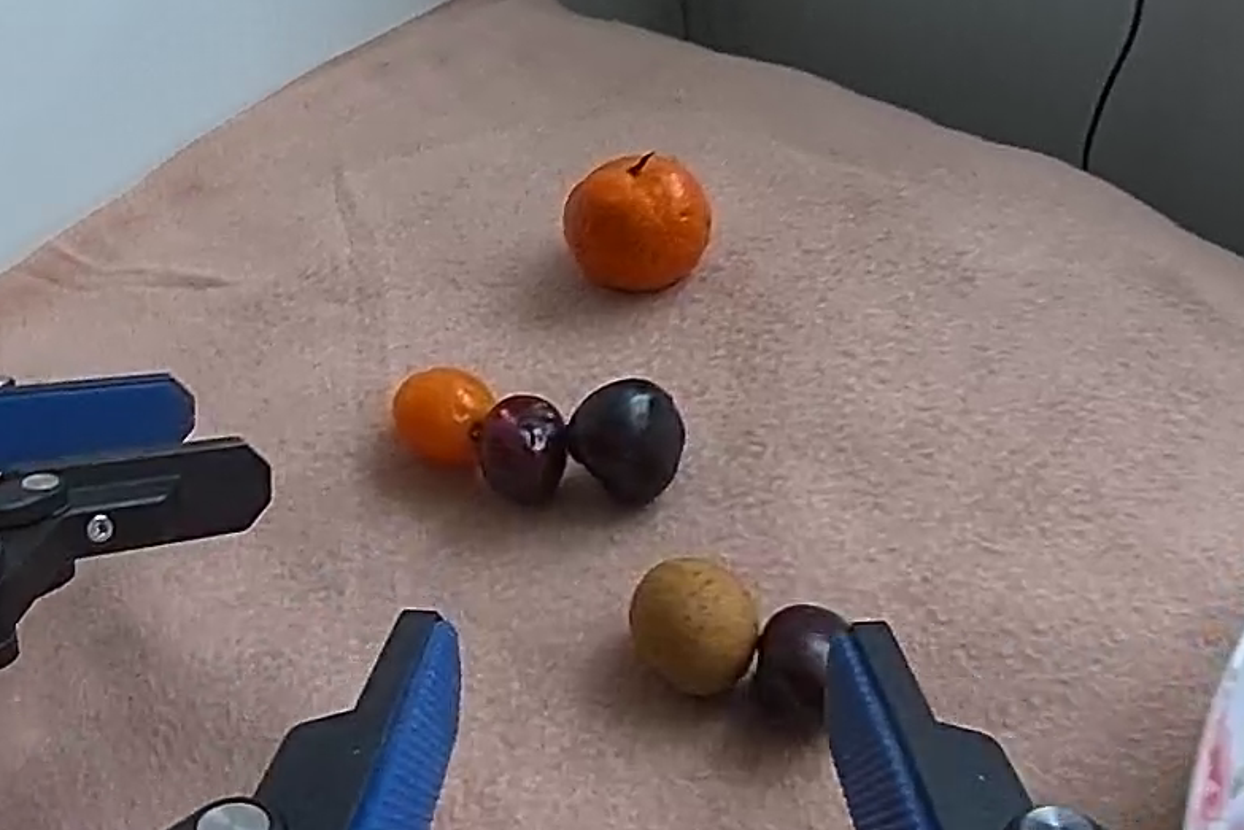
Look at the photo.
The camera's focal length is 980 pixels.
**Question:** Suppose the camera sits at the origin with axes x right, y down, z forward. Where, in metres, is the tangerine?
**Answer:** 0.002, -0.046, 0.260

